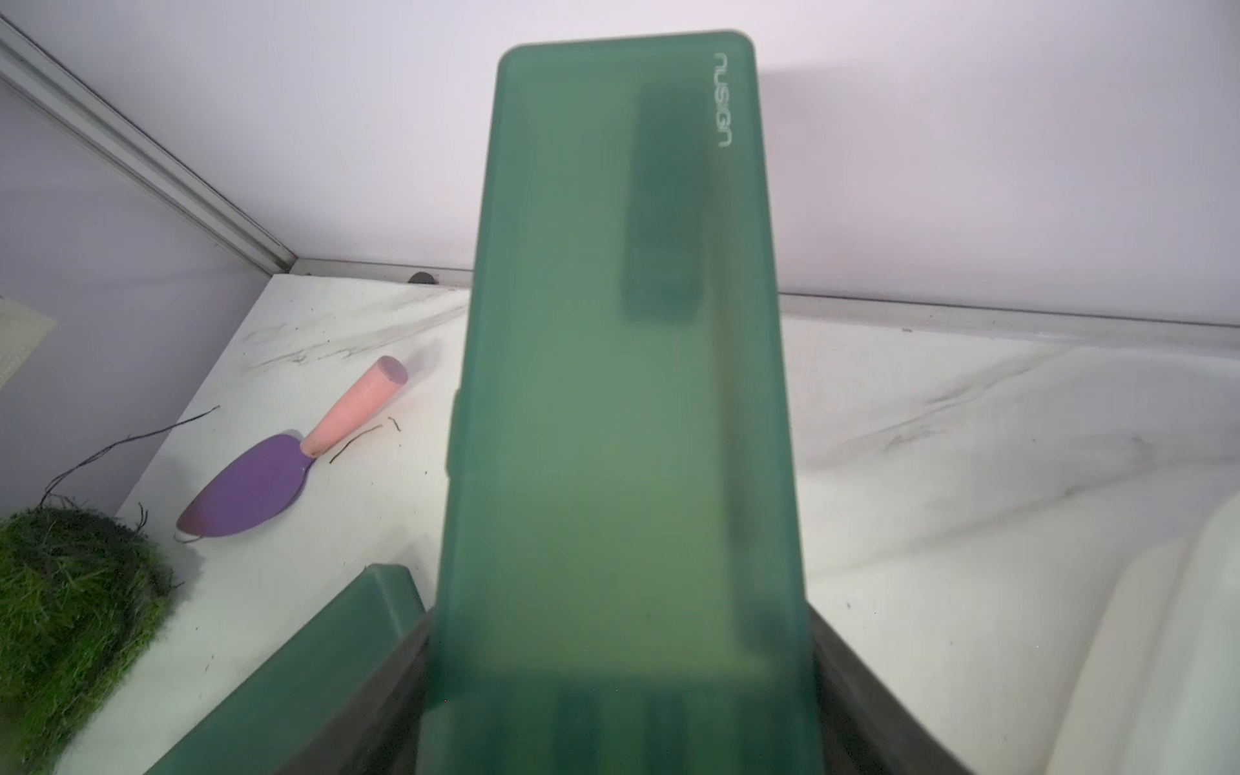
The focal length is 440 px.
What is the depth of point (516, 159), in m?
0.110
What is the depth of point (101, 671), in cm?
30.8
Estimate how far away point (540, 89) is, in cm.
11.4
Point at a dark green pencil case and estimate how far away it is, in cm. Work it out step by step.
Position in the image: (617, 403)
Edge pixels: (454, 403), (786, 403)
Span in pixels = 786 - 454 = 332 px
Actual span ≈ 6.9 cm
Distance = focal length * actual span / span in pixels = 440 * 6.9 / 332 = 9.1 cm
